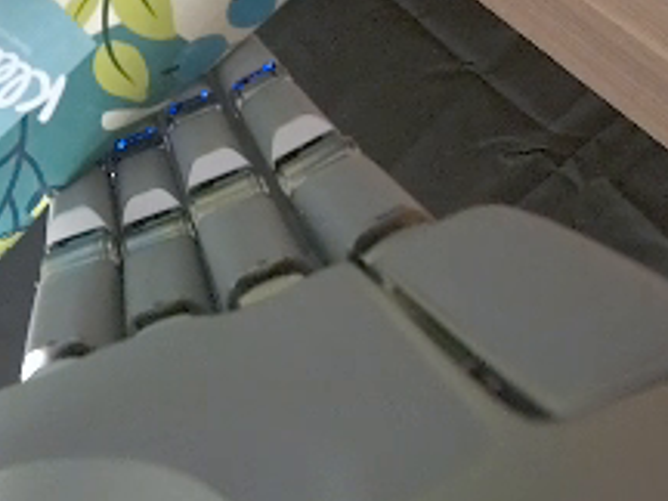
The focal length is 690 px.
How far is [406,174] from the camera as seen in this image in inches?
28.09

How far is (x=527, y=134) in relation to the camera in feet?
2.257

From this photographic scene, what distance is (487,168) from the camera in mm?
694

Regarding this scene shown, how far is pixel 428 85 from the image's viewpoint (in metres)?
0.720

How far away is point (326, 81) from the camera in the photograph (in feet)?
2.463

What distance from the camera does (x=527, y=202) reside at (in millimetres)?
680

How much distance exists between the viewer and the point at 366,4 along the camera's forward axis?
2.463 feet

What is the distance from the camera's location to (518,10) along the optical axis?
2.104 ft

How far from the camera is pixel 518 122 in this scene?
27.22 inches
